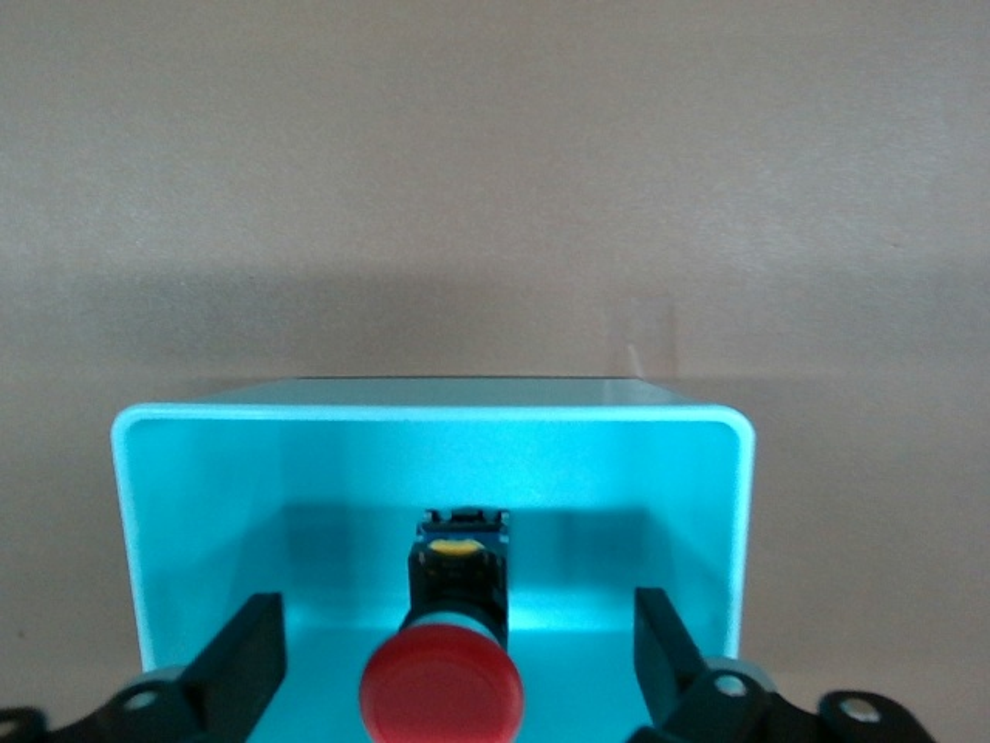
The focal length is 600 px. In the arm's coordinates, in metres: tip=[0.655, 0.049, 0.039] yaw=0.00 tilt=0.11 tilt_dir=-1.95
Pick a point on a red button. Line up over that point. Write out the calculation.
Red button: at (444, 688)
Where the gripper would land: (462, 605)
Gap right in the picture ≈ -0.002 m
Gap up in the picture ≈ -0.008 m
Picture right, in the arm's axes = (cos(yaw), sin(yaw)) = (cos(0.00), sin(0.00)) = (1.000, 0.000)
Picture up, in the arm's axes = (-sin(yaw), cos(yaw)) = (0.000, 1.000)
Move = gap right × picture right + gap up × picture up = -0.002 × (1.000, 0.000) + (-0.008) × (0.000, 1.000) = (-0.002, -0.008) m
New position = tip + move = (0.655, 0.049) + (-0.002, -0.008) = (0.653, 0.041) m
Distance to move = √((-0.002)² + (-0.008)²) = 0.008 m
Lined up before the move (within 0.02 m)? 0.008 < 0.02, so yes
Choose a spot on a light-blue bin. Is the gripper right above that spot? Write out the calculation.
Light-blue bin: at (157, 513)
Where the gripper would land: (462, 605)
Gap right in the picture ≈ -0.074 m
Gap up in the picture ≈ 0.032 m
Picture right, in the arm's axes = (cos(yaw), sin(yaw)) = (cos(0.00), sin(0.00)) = (1.000, 0.000)
Picture up, in the arm's axes = (-sin(yaw), cos(yaw)) = (0.000, 1.000)
Move = gap right × picture right + gap up × picture up = -0.074 × (1.000, 0.000) + 0.032 × (0.000, 1.000) = (-0.074, 0.032) m
New position = tip + move = (0.655, 0.049) + (-0.074, 0.032) = (0.581, 0.081) m
Distance to move = √((-0.074)² + 0.032²) = 0.081 m
Lined up (within 0.02 m)? 0.081 ≥ 0.02, so no
